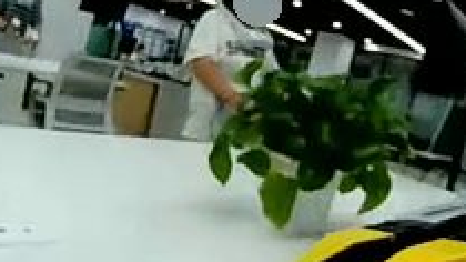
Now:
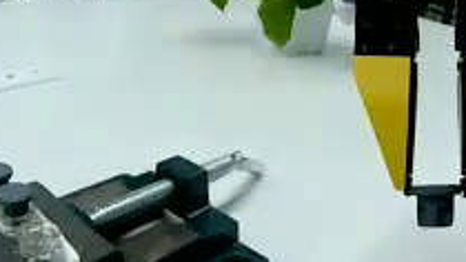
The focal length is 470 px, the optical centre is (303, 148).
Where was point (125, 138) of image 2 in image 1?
out of view
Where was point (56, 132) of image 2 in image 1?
out of view
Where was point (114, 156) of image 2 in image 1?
out of view
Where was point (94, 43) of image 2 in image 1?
[92, 200]
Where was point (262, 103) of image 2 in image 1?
out of view
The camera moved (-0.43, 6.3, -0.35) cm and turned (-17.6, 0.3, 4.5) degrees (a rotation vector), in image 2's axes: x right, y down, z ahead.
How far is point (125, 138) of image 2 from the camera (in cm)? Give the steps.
Same point in image 1: out of view, so can't triangulate
Estimated depth ≈ 38.6 cm
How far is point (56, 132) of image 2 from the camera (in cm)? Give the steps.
Same point in image 1: out of view, so can't triangulate
Estimated depth ≈ 37.3 cm
